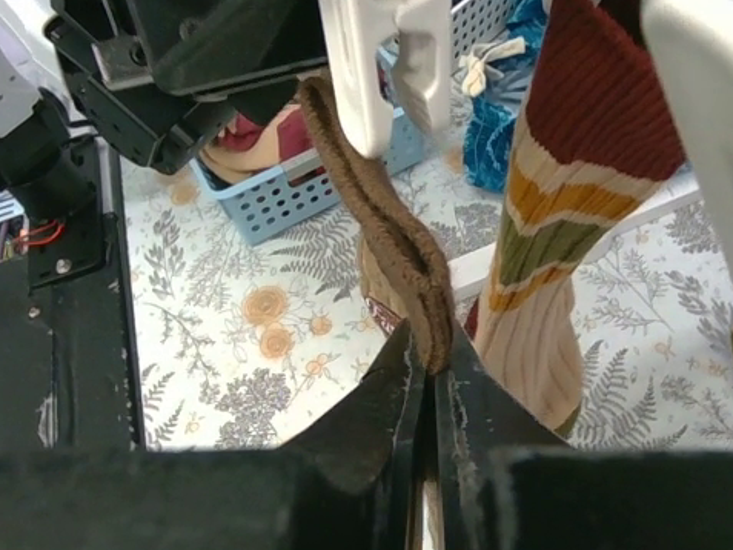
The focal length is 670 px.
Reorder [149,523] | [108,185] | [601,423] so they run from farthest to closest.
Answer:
[108,185] > [601,423] > [149,523]

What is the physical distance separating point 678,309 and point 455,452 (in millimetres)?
498

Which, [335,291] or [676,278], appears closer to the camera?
[676,278]

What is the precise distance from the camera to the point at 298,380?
54.6 centimetres

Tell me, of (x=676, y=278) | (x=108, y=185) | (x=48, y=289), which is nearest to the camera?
(x=676, y=278)

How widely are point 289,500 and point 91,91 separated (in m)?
0.30

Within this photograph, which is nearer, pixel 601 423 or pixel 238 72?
pixel 238 72

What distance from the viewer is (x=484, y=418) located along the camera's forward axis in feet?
0.29

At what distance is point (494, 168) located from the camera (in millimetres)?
596

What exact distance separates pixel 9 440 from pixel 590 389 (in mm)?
458

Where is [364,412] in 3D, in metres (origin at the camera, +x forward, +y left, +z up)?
(0.092, 0.000, -0.019)

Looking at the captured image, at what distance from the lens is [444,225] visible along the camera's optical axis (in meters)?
0.61

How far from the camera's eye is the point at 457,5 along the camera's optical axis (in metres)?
0.66

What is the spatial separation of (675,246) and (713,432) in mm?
166

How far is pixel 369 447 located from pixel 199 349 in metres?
0.52

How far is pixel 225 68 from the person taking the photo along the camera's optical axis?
0.15 meters

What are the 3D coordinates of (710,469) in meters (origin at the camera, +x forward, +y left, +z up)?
(0.032, -0.017, -0.010)

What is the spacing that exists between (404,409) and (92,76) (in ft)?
0.80

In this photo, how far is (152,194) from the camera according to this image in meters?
0.70

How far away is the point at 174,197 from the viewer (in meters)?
0.69

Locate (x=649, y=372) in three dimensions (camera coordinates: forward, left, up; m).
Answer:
(0.488, -0.215, -0.074)

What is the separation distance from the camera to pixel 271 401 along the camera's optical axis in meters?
0.54

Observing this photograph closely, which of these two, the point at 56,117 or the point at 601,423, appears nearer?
the point at 601,423
